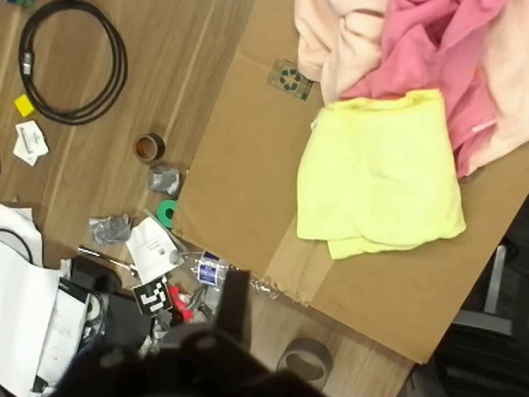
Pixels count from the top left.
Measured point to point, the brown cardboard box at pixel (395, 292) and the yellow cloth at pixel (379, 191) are five inches apart.
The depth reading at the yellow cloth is twenty-three inches.
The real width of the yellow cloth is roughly seven inches.
